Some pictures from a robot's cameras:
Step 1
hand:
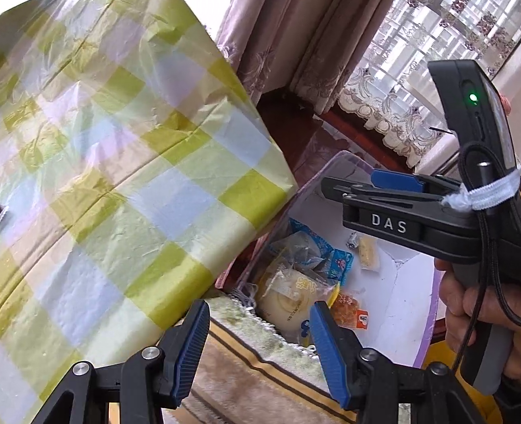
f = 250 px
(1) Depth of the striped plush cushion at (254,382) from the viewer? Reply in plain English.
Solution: 11.0 centimetres or so.
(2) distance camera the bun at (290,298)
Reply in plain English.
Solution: Estimated at 24.5 centimetres.
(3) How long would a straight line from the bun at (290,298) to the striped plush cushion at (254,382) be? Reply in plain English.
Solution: Roughly 13.9 centimetres in a straight line.
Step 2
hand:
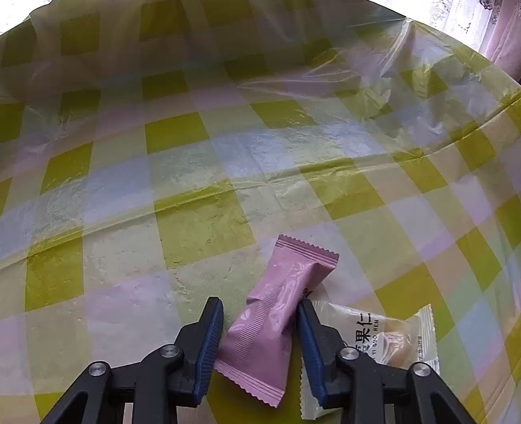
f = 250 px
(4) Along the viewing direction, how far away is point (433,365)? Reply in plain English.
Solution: Somewhere near 8.9 centimetres.
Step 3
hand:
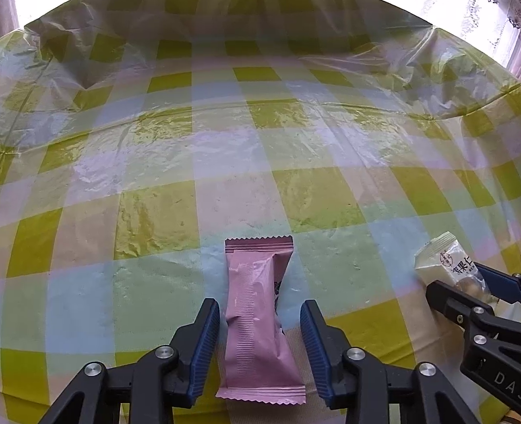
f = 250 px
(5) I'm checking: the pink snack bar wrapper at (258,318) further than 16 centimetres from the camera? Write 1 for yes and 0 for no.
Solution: 0
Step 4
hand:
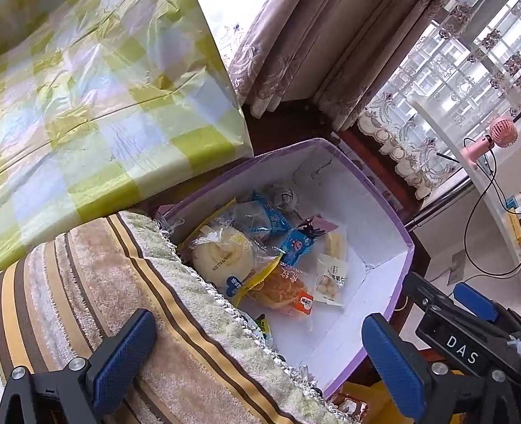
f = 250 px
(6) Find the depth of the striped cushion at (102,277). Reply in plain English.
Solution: Roughly 10.7 centimetres from the viewpoint.
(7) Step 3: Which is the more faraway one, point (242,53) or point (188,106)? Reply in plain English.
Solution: Point (242,53) is further.
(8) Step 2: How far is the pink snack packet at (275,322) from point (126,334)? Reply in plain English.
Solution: ~8.1 centimetres
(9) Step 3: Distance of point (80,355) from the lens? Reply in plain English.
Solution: Estimated at 9.5 centimetres.
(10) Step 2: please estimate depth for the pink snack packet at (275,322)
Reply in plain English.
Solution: Looks like 10.2 centimetres.
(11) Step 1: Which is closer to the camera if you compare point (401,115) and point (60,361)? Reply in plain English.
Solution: Looks like point (60,361).
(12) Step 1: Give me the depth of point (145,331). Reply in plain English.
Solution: Approximately 14.1 centimetres.
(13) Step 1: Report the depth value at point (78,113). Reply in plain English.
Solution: Around 21.9 centimetres.
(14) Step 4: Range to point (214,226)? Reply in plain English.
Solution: Close to 27.0 centimetres.
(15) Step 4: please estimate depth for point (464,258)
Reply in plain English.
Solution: Maybe 90.2 centimetres.
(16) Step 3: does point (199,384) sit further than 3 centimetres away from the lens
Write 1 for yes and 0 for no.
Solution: 1
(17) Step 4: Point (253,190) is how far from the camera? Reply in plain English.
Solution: Estimated at 37.3 centimetres.
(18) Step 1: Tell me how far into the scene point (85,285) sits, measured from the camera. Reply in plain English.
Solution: Approximately 14.3 centimetres.
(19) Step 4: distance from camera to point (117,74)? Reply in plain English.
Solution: Its depth is about 26.2 centimetres.
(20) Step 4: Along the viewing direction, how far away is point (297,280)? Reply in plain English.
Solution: Maybe 32.0 centimetres.
